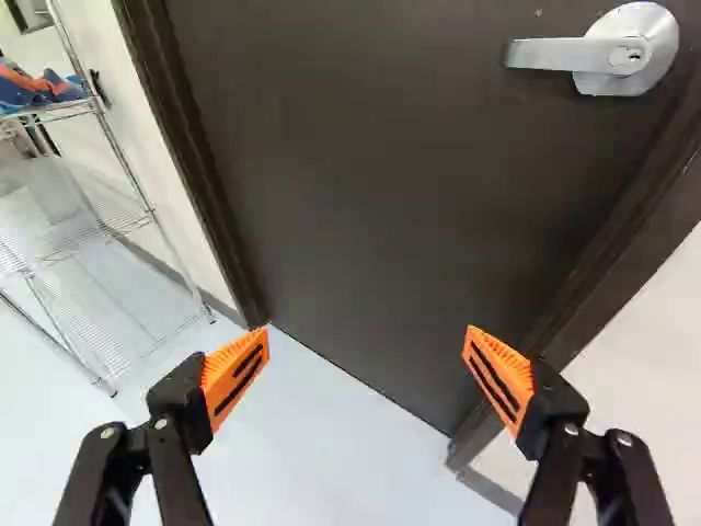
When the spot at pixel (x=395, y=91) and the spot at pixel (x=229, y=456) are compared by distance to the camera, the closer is the spot at pixel (x=395, y=91).
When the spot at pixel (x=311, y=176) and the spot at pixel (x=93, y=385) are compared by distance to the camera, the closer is the spot at pixel (x=311, y=176).
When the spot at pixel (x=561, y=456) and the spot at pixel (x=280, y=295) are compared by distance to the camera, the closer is the spot at pixel (x=561, y=456).
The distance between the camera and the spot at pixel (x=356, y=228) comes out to 57.8cm.
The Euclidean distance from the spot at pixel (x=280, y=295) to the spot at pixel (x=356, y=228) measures 51.0cm.
